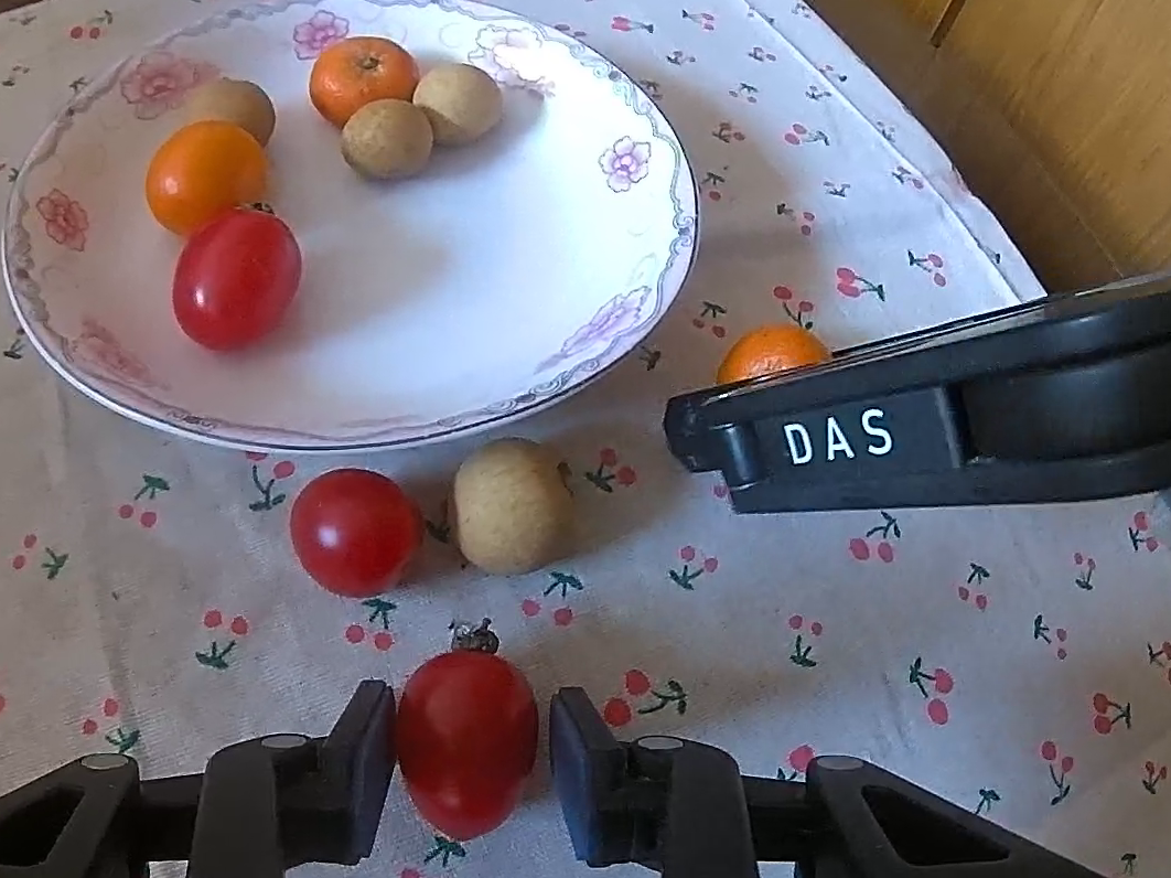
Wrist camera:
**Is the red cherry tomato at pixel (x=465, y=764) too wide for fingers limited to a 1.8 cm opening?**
Yes

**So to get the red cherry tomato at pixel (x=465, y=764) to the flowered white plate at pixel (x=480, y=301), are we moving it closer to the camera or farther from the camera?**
Farther

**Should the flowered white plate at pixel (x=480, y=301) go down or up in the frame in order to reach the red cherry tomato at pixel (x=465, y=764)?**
Down

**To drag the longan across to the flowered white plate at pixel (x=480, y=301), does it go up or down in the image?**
Up

